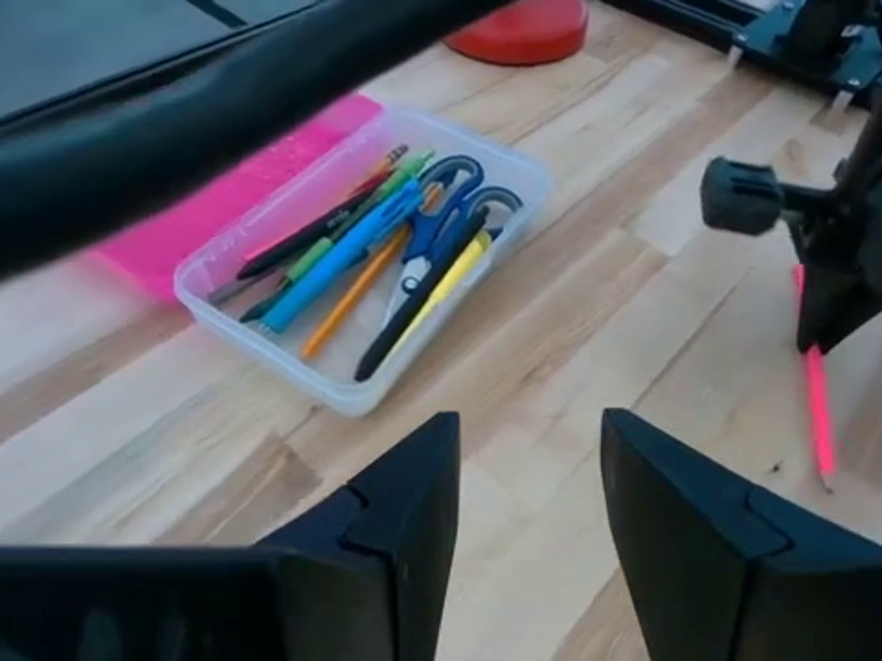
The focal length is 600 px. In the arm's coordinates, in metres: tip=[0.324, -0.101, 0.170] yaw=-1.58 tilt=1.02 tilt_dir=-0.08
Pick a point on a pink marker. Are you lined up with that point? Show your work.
Pink marker: at (813, 360)
Where the gripper would land if lowered vertically: (456, 645)
Gap right in the image: about 0.207 m
Gap up in the image: about 0.155 m
Image right, in the arm's axes = (cos(yaw), sin(yaw)) = (cos(-1.58), sin(-1.58)) = (-0.009, -1.000)
Image up, in the arm's axes = (-sin(yaw), cos(yaw)) = (1.000, -0.009)
Move = gap right * image right + gap up * image up = 0.207 * (-0.009, -1.000) + 0.155 * (1.000, -0.009) = (0.153, -0.208) m
Goal = tip + move = (0.324, -0.101) + (0.153, -0.208) = (0.477, -0.309) m
Distance to move = sqrt(0.153^2 + (-0.208)^2) = 0.258 m
Lined up (within 0.02 m)? 0.258 >= 0.02, so no
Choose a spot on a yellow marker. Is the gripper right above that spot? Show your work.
Yellow marker: at (482, 241)
Where the gripper would land if lowered vertically: (456, 645)
Gap right in the image: about 0.008 m
Gap up in the image: about 0.222 m
Image right, in the arm's axes = (cos(yaw), sin(yaw)) = (cos(-1.58), sin(-1.58)) = (-0.009, -1.000)
Image up, in the arm's axes = (-sin(yaw), cos(yaw)) = (1.000, -0.009)
Move = gap right * image right + gap up * image up = 0.008 * (-0.009, -1.000) + 0.222 * (1.000, -0.009) = (0.222, -0.010) m
Goal = tip + move = (0.324, -0.101) + (0.222, -0.010) = (0.546, -0.111) m
Distance to move = sqrt(0.222^2 + (-0.010)^2) = 0.222 m
Lined up (within 0.02 m)? 0.222 >= 0.02, so no
